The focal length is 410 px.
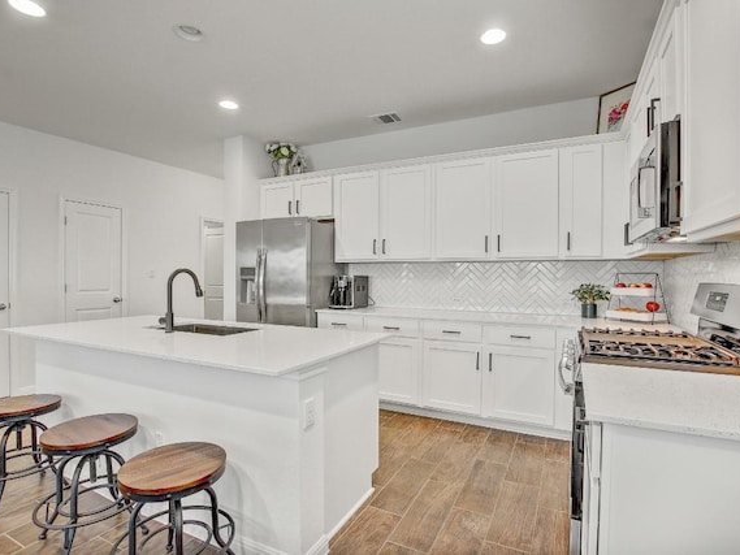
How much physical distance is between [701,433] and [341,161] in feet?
13.6

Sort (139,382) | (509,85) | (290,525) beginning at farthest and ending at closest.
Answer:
(509,85)
(139,382)
(290,525)

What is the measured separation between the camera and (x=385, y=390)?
3646mm

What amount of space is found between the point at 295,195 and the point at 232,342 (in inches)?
102

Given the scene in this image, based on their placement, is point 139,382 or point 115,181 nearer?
point 139,382

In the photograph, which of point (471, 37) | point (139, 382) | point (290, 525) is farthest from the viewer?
point (471, 37)

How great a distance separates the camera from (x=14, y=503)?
7.46ft

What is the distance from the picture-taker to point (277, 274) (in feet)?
13.2

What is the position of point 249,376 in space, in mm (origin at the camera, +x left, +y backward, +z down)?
(513, -1772, 421)

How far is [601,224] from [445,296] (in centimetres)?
148

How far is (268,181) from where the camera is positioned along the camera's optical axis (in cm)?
456

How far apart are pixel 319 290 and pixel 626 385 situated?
2.98 metres

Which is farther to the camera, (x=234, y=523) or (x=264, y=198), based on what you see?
(x=264, y=198)

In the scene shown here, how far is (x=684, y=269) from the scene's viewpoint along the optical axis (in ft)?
8.38

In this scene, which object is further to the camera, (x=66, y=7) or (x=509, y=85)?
(x=509, y=85)

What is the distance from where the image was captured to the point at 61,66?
3.03 metres

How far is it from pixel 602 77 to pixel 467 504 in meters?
3.12

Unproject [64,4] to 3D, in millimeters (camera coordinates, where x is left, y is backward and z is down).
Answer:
(1686, -2327, -1509)

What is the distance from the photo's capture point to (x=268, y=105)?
367cm

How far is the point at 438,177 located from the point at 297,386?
8.51ft

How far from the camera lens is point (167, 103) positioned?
3.64 meters

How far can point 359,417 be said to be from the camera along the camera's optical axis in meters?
2.15

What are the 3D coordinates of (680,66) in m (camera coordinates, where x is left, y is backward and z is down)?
(-1.15, -1.49, -0.78)
